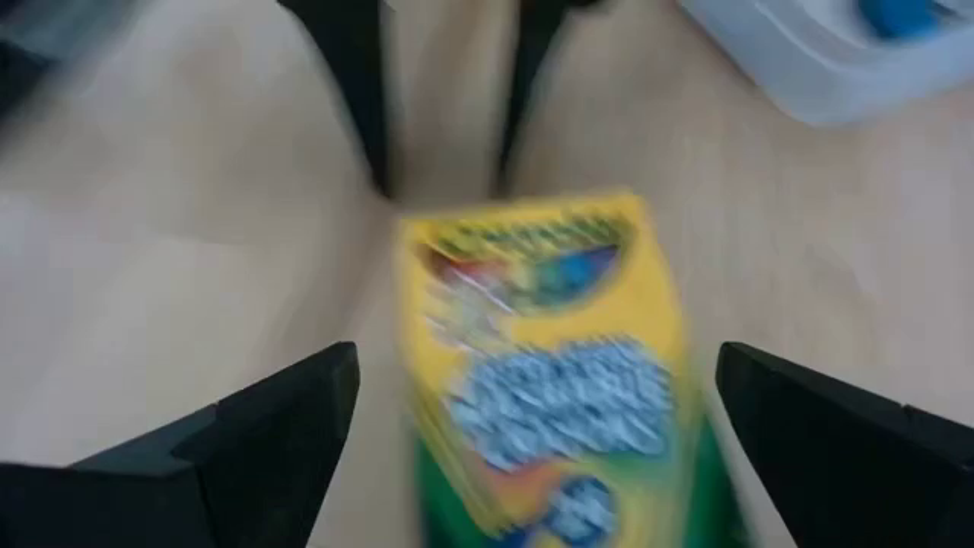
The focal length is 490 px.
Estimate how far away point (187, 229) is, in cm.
18.2
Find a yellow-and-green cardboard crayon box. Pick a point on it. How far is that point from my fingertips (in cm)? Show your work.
Where the fingertips would meet: pixel (536, 360), depth ≈ 10.9 cm
Yellow-and-green cardboard crayon box: pixel (569, 455), depth ≈ 11.3 cm
Forward = object depth - fingertip depth = 11.3 - 10.9 = 0.4 cm
Right of the fingertips ≈ 0.8 cm
Down from the fingertips ≈ 2.3 cm
Distance = sqrt(forward^2 + right^2 + down^2) = sqrt(0.4^2 + 0.8^2 + 2.3^2) = 2.5 cm
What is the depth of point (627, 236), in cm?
14.1
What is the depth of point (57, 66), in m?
0.227
